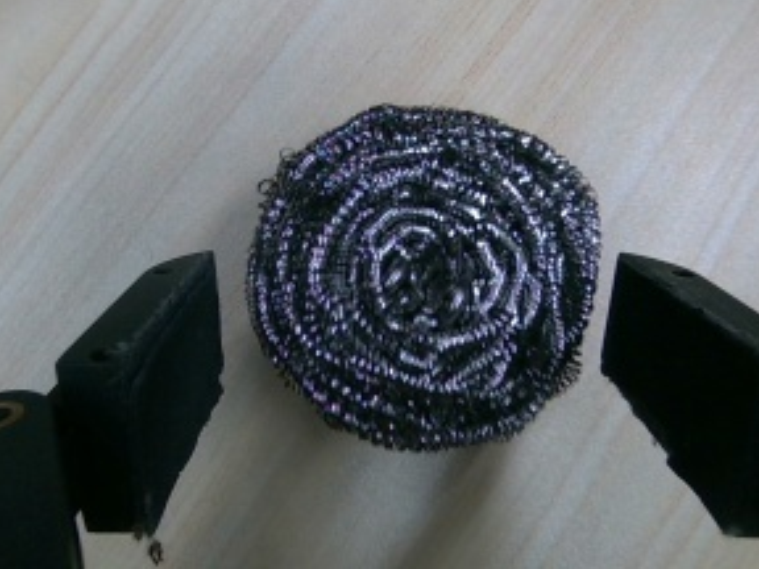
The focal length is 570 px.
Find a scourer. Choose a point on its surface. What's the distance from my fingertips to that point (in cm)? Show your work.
Where the fingertips would meet: pixel (412, 291), depth ≈ 11.4 cm
Scourer: pixel (425, 293), depth ≈ 8.4 cm
Ahead = object depth − fingertip depth = 8.4 − 11.4 = -3.0 cm
Right of the fingertips ≈ -0.1 cm
Down from the fingertips ≈ -0.2 cm
Distance = √(ahead² + right² + down²) = √((-3.0)² + (-0.1)² + (-0.2)²) = 3.0 cm
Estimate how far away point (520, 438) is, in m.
0.123
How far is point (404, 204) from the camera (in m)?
0.087
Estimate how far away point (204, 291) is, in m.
0.087
